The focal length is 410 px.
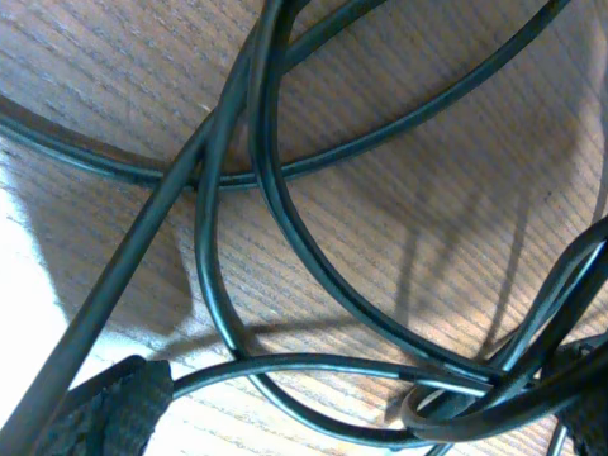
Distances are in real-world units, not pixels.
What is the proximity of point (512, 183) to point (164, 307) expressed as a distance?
0.370ft

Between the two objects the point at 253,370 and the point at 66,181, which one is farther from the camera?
the point at 253,370

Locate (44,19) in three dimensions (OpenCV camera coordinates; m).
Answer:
(-0.048, -0.039, 0.081)

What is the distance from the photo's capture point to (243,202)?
0.343 feet

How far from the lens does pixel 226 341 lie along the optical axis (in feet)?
0.371

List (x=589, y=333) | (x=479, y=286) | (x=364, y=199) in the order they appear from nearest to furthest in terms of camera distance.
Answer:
(x=364, y=199)
(x=479, y=286)
(x=589, y=333)

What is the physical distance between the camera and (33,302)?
0.319 ft

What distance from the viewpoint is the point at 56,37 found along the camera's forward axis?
0.082m

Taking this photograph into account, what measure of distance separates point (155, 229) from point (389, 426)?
111mm

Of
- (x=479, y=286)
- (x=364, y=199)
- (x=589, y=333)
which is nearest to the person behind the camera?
(x=364, y=199)

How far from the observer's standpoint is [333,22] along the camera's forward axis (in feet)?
0.313

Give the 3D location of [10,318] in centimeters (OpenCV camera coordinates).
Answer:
(-6.5, 2.0, 9.7)

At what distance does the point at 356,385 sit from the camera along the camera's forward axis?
0.138 metres

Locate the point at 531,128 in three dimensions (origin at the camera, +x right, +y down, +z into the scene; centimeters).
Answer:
(7.3, -3.2, 12.6)

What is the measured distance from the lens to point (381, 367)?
0.127 m

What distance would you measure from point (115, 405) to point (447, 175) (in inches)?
4.05

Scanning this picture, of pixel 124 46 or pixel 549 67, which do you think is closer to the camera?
pixel 124 46

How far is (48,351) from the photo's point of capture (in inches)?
4.02

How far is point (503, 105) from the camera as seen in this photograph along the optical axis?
0.119 m

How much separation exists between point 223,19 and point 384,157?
2.06 inches

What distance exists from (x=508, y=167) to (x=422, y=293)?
50 mm

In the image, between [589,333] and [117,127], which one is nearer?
[117,127]

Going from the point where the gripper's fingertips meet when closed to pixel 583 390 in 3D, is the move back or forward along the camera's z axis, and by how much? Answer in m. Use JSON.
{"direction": "back", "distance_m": 0.022}

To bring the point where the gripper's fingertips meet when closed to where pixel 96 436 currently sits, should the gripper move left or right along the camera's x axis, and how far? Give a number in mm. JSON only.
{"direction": "left", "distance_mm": 46}

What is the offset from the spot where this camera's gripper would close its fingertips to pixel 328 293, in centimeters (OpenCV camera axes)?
(0.0, -1.5, 2.7)

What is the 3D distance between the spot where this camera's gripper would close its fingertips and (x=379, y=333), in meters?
0.033
